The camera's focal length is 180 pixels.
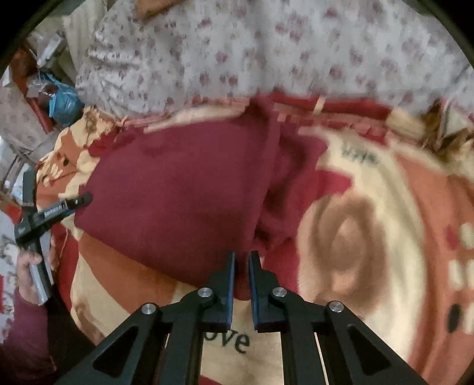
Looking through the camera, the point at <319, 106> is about 250 millimetres away.
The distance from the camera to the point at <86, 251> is 237 millimetres.
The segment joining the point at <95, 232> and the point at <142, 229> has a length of 118 millimetres.
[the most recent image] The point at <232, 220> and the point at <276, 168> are 76 millimetres apart.
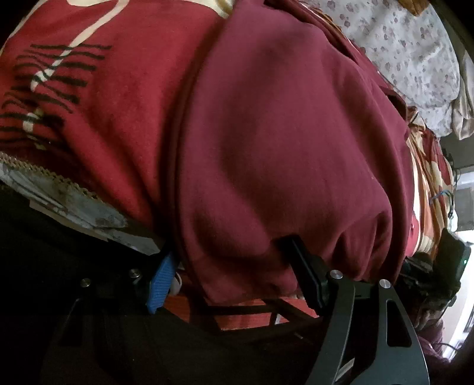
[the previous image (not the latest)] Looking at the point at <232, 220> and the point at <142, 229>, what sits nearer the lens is the point at <232, 220>.
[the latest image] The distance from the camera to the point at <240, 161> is 86 millimetres.
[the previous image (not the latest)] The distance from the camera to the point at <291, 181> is 178 millimetres.
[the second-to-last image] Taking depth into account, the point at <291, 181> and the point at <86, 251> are 346 millimetres apart.
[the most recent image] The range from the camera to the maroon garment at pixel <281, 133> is 89 millimetres.
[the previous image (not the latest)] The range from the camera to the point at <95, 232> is 222 millimetres.
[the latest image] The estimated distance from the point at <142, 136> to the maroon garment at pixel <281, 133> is 68 millimetres.
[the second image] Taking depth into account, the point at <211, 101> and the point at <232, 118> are 14 millimetres apart.
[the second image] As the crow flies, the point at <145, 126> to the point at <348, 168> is 121 millimetres.
